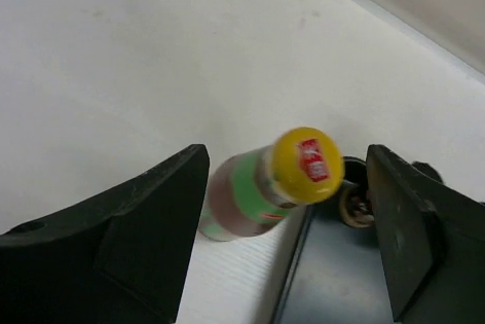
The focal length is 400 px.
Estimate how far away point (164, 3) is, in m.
0.378
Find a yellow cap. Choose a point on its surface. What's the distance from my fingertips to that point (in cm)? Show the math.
Where the fingertips would meet: pixel (285, 154), depth ~ 14.9 cm
Yellow cap: pixel (307, 166), depth ~ 17.1 cm
Forward = object depth - fingertip depth = 17.1 - 14.9 = 2.2 cm
Right of the fingertips ~ 0.9 cm
Down from the fingertips ~ 0.7 cm
Straight-line distance = sqrt(forward**2 + right**2 + down**2) = sqrt(2.2**2 + 0.9**2 + 0.7**2) = 2.5 cm
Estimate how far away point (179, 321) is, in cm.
29.7
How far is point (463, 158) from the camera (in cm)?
45.8
